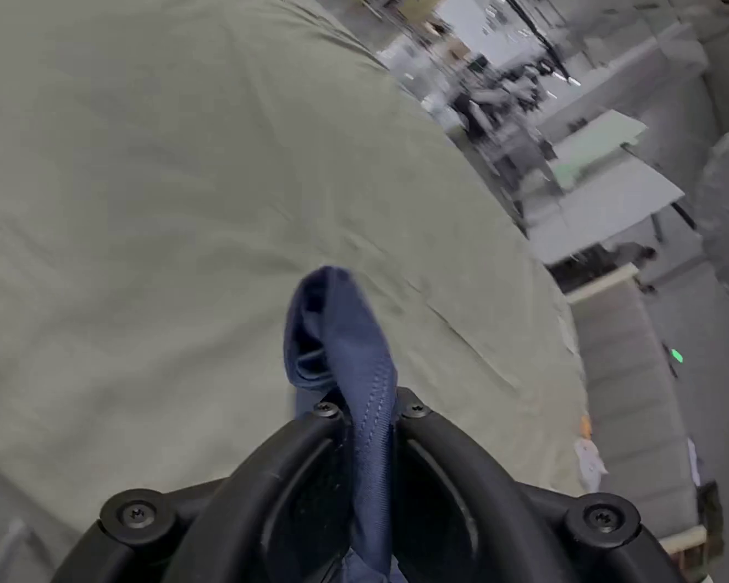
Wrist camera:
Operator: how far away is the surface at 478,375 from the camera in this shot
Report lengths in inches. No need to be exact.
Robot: 18 inches or so.
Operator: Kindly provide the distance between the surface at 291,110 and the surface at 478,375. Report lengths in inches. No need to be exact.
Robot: It comes to 20 inches.
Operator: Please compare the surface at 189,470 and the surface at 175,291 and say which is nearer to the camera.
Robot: That would be the surface at 189,470.
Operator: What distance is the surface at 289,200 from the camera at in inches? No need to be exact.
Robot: 13 inches, roughly.
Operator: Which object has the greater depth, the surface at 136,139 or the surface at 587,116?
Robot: Probably the surface at 587,116.
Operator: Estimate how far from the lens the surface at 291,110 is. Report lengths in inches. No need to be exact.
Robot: It's 16 inches away.
